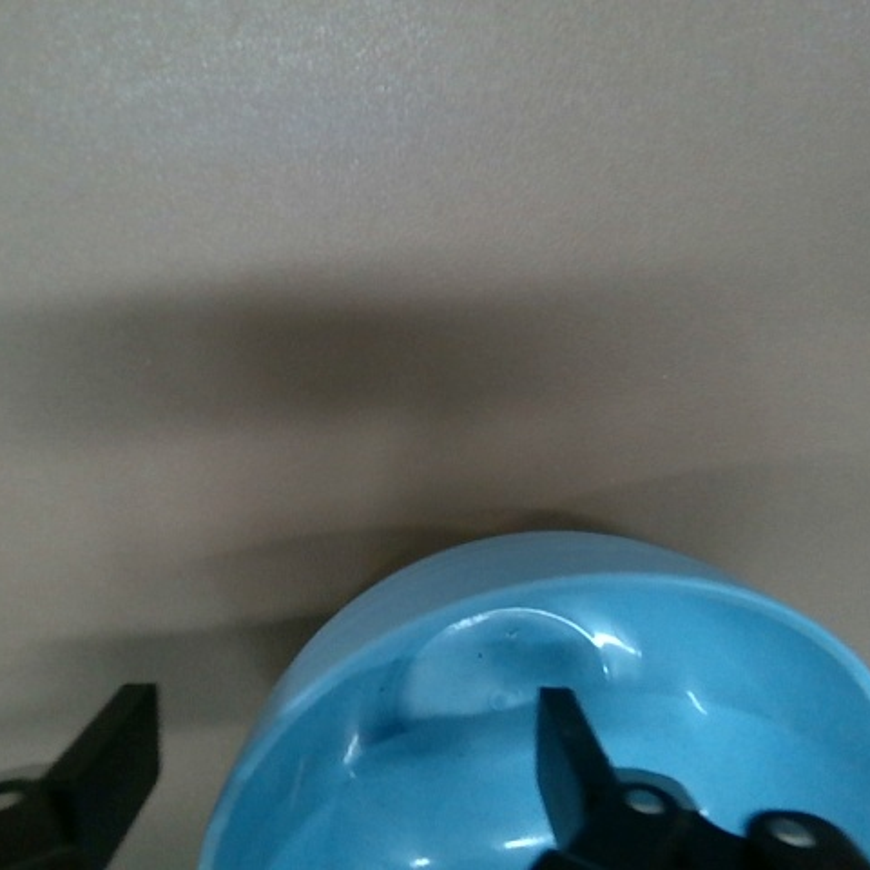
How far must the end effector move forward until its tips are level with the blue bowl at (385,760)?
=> approximately 0.007m
